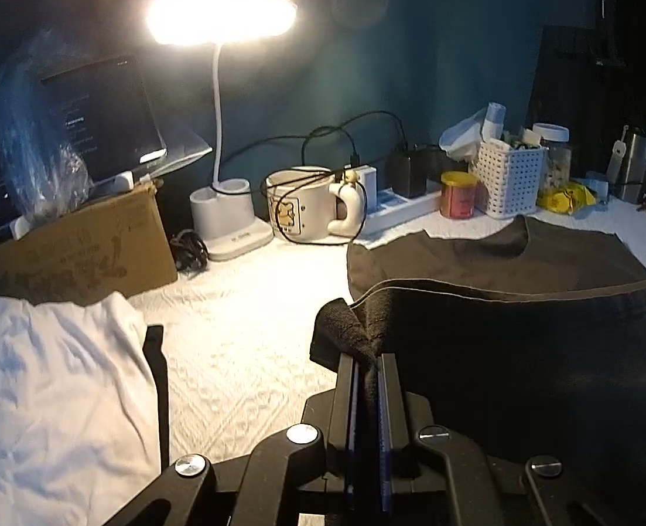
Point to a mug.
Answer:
[304, 205]

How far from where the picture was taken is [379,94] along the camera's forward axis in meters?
0.458

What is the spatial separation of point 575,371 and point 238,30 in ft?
1.292

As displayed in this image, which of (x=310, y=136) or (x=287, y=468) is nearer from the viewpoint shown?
(x=287, y=468)

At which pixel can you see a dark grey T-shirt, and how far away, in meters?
(576, 372), 0.134 meters

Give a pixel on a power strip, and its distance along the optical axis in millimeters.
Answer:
(400,202), 516 millimeters

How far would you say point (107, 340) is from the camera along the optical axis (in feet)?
0.954

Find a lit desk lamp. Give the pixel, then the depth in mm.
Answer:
(222, 17), 280 mm

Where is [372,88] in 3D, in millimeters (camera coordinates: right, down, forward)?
(62, -240, 451)

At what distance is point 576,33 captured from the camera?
1.691 feet

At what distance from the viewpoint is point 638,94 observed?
0.501m

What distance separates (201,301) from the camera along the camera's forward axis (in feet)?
1.261

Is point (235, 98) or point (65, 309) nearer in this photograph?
point (65, 309)

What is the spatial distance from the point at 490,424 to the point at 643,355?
10.2 centimetres

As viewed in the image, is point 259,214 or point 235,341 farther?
point 259,214

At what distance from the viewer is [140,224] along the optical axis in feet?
1.178

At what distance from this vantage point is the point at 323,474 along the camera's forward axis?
0.072 m

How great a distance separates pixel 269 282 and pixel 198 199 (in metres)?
0.172

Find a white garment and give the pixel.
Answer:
(49, 384)

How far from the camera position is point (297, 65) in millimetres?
419

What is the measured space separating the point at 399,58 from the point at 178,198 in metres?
0.361

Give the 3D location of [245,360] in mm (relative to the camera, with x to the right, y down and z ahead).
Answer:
(-71, 86, 309)

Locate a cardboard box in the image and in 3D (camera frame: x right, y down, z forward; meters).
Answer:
[78,255], at (-0.268, -0.010, 0.327)
